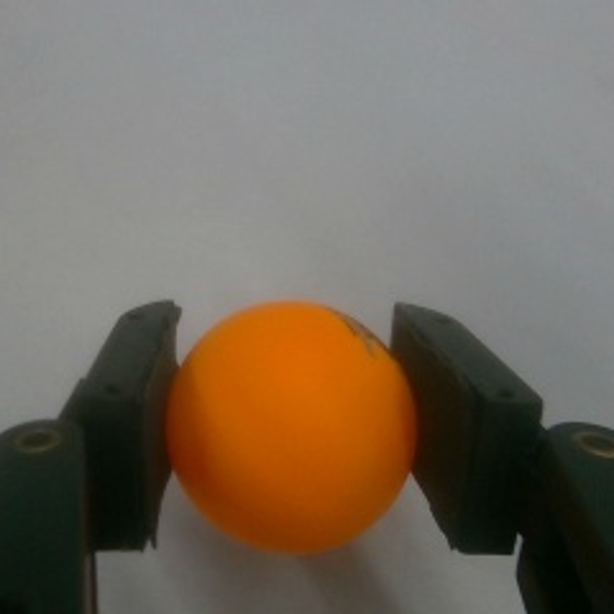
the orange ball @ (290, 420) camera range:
0.074 m.
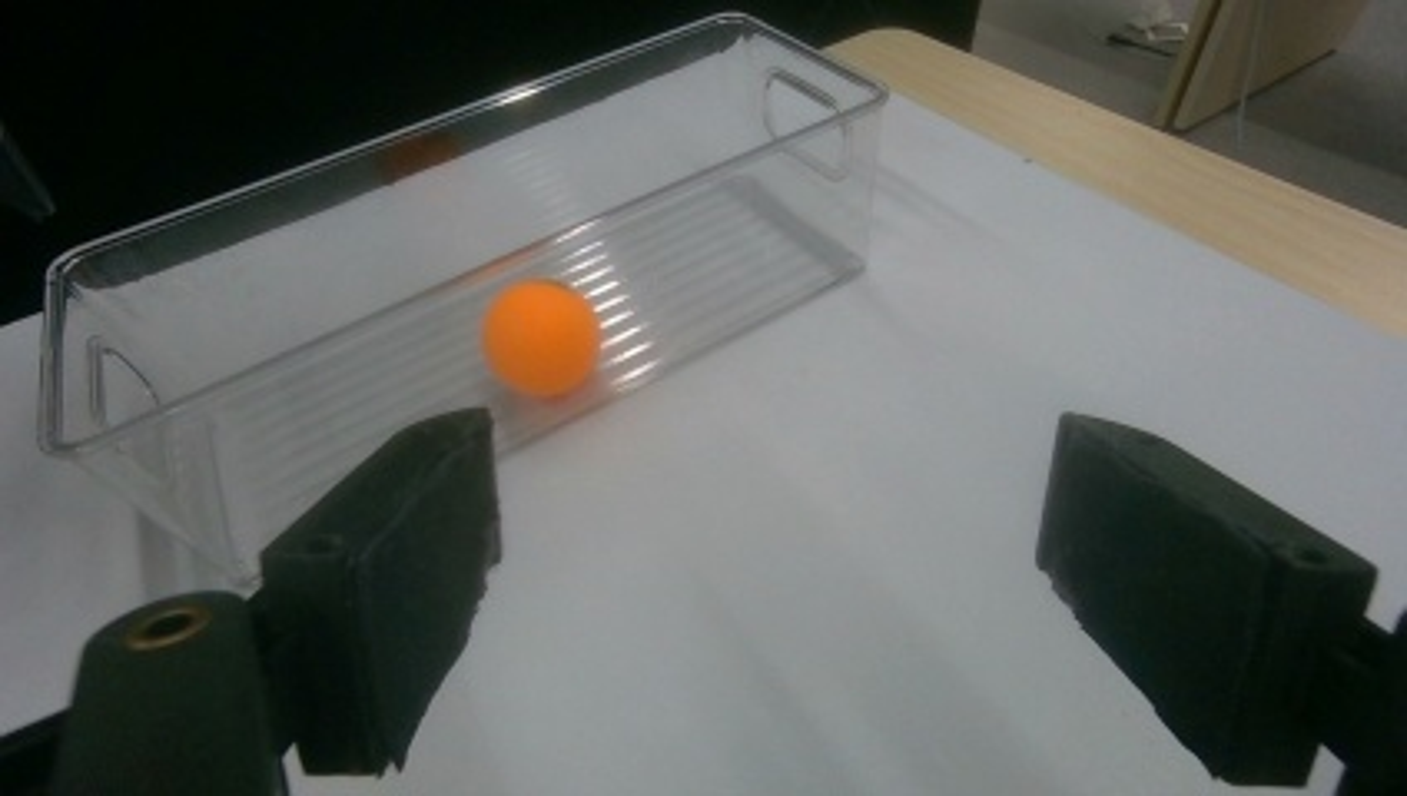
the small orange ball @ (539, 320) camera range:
0.223 m.
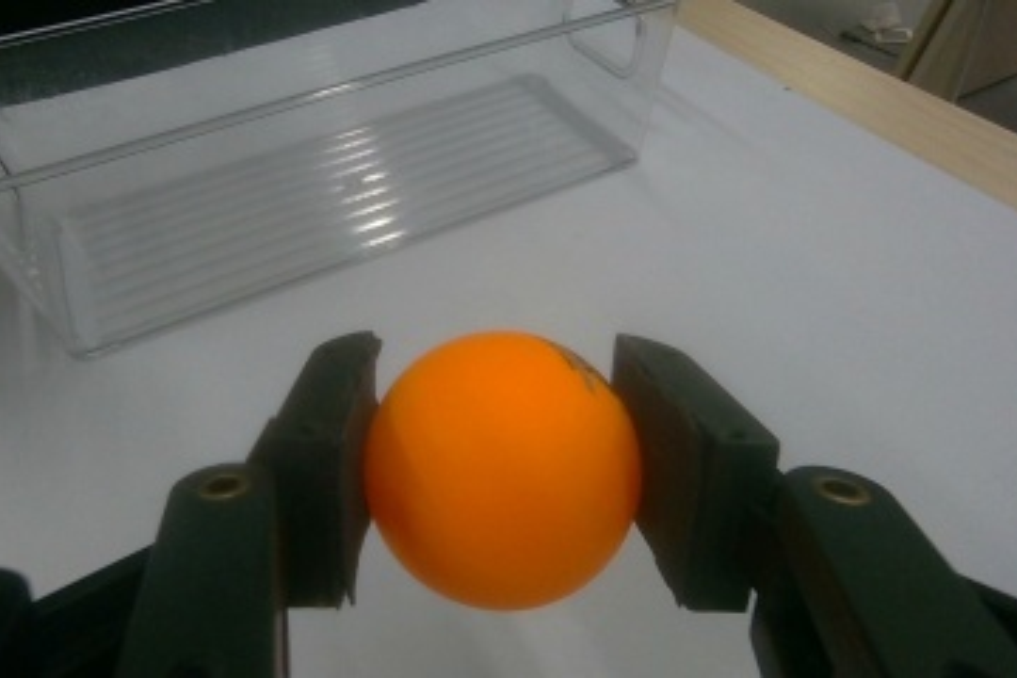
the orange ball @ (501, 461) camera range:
0.075 m.
